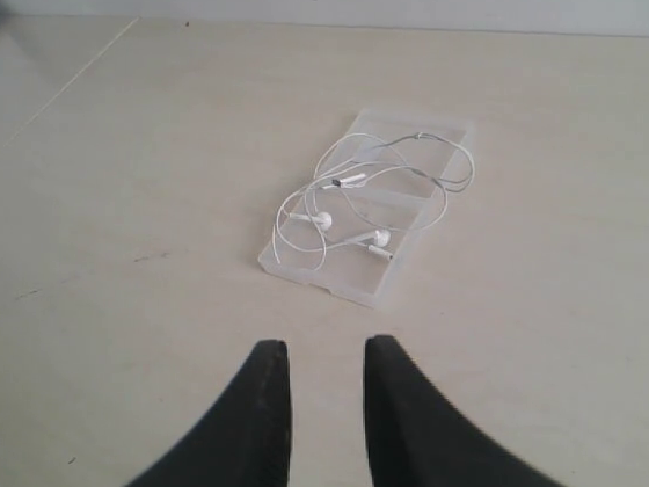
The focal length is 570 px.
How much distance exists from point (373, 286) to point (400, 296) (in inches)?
0.86

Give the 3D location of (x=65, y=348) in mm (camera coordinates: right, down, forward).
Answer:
(-221, 89, 493)

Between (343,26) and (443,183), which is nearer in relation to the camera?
(443,183)

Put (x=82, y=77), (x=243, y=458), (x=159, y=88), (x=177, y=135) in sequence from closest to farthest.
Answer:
(x=243, y=458)
(x=177, y=135)
(x=159, y=88)
(x=82, y=77)

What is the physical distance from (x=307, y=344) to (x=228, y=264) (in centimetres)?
11.5

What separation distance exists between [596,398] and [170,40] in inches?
27.08

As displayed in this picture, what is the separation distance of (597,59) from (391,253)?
0.262m

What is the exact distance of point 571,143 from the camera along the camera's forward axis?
1.500ft

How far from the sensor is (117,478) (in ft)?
1.324

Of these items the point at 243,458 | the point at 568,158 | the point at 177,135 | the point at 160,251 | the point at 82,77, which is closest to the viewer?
the point at 243,458

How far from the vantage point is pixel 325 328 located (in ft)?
1.385

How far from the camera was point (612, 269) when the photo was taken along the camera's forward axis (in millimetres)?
382

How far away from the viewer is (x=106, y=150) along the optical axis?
66.5cm

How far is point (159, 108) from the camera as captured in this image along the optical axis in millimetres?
685

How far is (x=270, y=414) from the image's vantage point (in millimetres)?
89

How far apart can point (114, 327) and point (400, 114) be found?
323mm

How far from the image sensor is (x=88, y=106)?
29.29 inches

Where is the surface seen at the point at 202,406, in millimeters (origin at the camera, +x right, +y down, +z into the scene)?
(-88, 117, 415)

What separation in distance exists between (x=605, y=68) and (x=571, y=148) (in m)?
0.100

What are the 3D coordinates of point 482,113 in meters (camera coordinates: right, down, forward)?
(0.141, -0.117, 0.510)

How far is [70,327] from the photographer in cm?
50.7

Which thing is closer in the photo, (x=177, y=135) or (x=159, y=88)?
(x=177, y=135)

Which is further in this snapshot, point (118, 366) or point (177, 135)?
point (177, 135)
